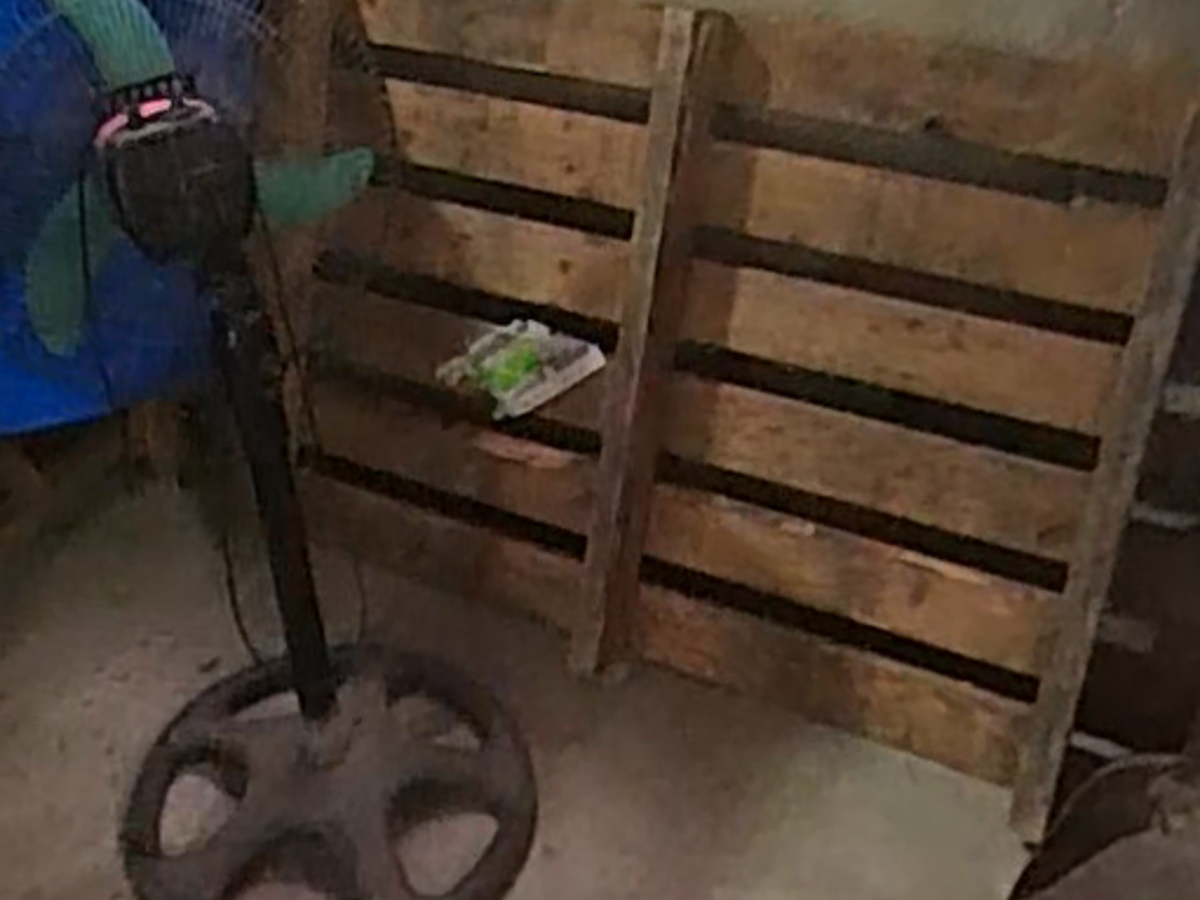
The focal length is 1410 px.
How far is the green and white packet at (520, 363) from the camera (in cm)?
162.8
